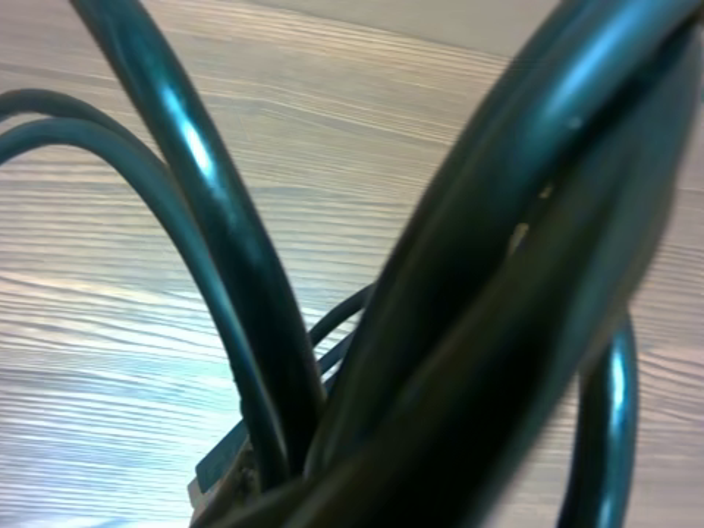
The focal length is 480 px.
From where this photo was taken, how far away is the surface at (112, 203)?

Around 0.394 m.

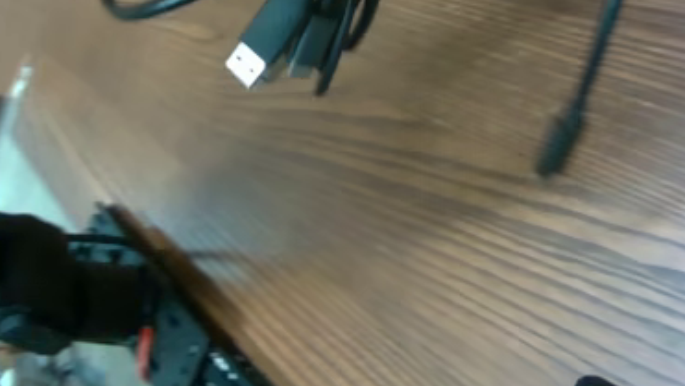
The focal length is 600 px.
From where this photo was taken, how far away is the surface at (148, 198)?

Around 0.568 m.

